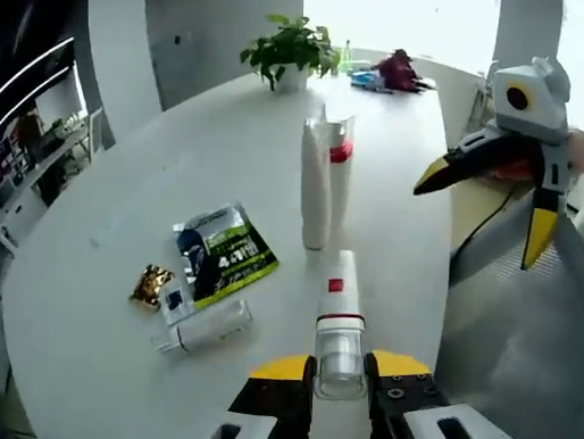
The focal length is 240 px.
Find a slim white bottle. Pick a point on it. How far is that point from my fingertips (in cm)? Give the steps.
Where the fingertips would meet: pixel (321, 336), depth ≈ 12.4 cm
Slim white bottle: pixel (315, 158), depth ≈ 17.9 cm
Ahead = object depth - fingertip depth = 17.9 - 12.4 = 5.5 cm
Right of the fingertips ≈ -0.6 cm
Down from the fingertips ≈ -11.7 cm
Distance = sqrt(ahead^2 + right^2 + down^2) = sqrt(5.5^2 + (-0.6)^2 + (-11.7)^2) = 12.9 cm
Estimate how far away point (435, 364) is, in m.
0.217
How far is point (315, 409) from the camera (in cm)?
19.1
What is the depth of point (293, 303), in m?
0.266
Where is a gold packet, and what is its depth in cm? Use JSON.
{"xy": [146, 292], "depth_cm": 25.8}
